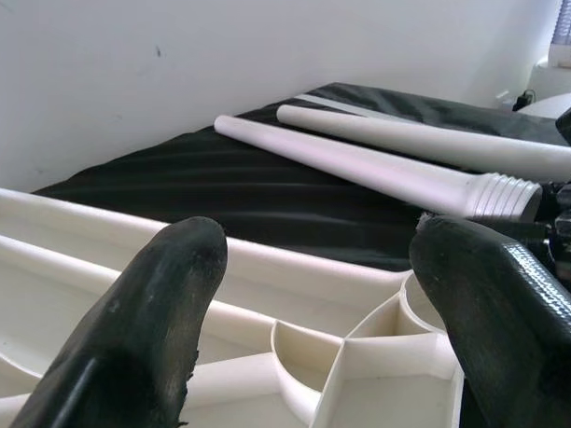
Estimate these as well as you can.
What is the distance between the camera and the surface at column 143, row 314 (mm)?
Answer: 61 mm
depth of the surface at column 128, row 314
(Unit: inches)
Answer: 2.4 in
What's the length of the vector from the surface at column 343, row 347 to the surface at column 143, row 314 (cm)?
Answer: 14.7 cm
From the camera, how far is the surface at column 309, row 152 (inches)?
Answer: 17.4 in
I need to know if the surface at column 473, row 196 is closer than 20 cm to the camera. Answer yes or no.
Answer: no
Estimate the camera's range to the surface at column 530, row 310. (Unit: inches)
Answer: 2.4 in
